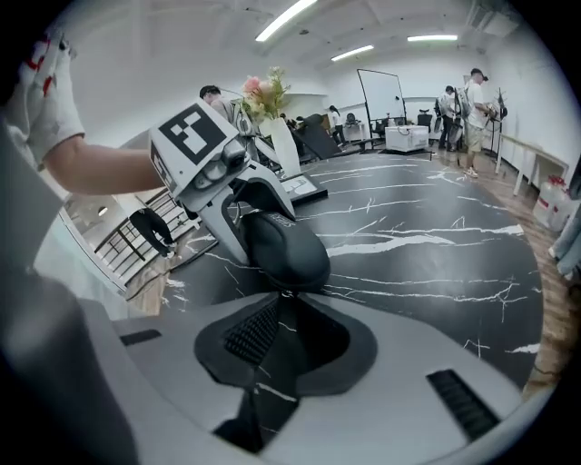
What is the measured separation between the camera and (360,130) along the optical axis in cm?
393.1

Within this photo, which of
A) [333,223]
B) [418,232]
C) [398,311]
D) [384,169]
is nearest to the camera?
[398,311]

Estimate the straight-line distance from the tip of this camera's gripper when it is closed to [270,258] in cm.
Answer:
4.0

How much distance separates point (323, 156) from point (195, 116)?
4.472 ft

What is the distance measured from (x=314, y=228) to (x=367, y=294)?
130 mm

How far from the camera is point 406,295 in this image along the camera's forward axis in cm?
10.0

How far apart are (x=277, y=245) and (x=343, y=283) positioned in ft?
0.267

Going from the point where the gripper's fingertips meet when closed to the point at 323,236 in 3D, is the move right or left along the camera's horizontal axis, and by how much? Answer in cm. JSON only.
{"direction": "right", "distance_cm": 5.6}

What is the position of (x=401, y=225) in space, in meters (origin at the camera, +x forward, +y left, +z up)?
(0.166, -0.159, 0.003)

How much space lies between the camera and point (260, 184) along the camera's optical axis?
0.185 meters

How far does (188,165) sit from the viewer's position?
100mm

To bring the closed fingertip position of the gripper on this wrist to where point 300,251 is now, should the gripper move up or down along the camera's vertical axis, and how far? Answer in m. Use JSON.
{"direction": "up", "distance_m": 0.030}

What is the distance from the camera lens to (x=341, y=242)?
0.181 m

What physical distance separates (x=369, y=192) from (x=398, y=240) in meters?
0.142

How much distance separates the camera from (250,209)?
1.223 ft

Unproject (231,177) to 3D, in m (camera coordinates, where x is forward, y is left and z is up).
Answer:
(0.154, 0.073, 0.062)

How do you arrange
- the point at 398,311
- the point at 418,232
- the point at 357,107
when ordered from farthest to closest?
the point at 357,107 > the point at 418,232 > the point at 398,311

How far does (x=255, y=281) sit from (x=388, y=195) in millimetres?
277

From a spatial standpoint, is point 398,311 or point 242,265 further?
point 242,265

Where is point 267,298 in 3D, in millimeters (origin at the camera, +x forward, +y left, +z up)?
(95, 18, -53)

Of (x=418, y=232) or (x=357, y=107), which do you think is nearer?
(x=418, y=232)

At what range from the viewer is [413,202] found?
191mm

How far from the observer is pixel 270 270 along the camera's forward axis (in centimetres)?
13.3

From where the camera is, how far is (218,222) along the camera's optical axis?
143mm

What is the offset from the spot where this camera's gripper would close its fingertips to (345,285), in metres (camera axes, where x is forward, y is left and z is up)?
(0.026, -0.064, -0.008)

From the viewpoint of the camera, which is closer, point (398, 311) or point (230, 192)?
point (398, 311)

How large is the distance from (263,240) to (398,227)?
0.607ft
